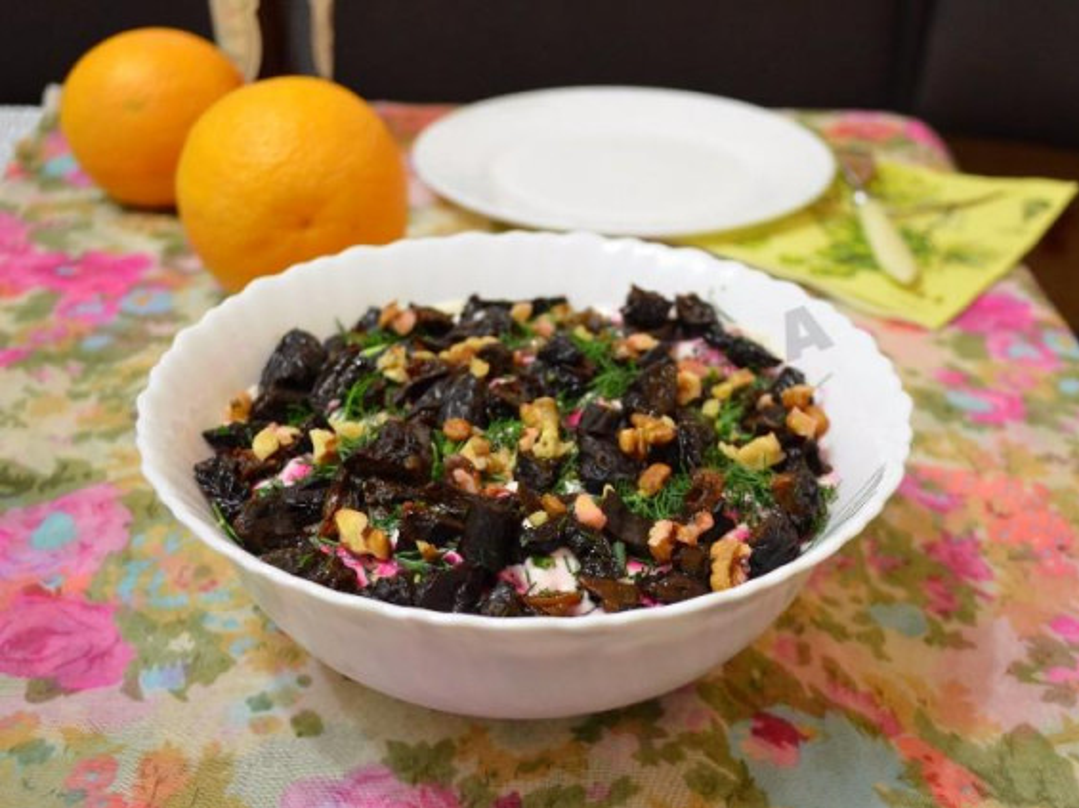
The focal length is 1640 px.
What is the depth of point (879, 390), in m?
0.479
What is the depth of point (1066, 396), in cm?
58.7
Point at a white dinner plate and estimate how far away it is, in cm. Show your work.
Pixel: (623, 161)
Edge pixels: (417, 153), (833, 169)
Span in pixels = sqrt((833 - 417)^2 + (169 - 153)^2) = 416 px
True span ≈ 18.5 cm
Depth = focal length * true span / span in pixels = 1640 * 18.5 / 416 = 72.9 cm
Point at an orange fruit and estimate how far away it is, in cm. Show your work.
Pixel: (287, 178)
Edge pixels: (178, 207), (398, 149)
Span in pixels = sqrt((398 - 178)^2 + (207 - 149)^2) = 228 px
True span ≈ 8.1 cm
Depth = focal length * true span / span in pixels = 1640 * 8.1 / 228 = 58.3 cm
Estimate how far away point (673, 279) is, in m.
0.551
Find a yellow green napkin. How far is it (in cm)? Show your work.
Pixel: (929, 224)
Edge pixels: (692, 243), (1055, 220)
Span in pixels = sqrt((1055 - 692)^2 + (243 - 220)^2) = 364 px
True span ≈ 15.1 cm
Depth = focal length * true span / span in pixels = 1640 * 15.1 / 364 = 68.0 cm
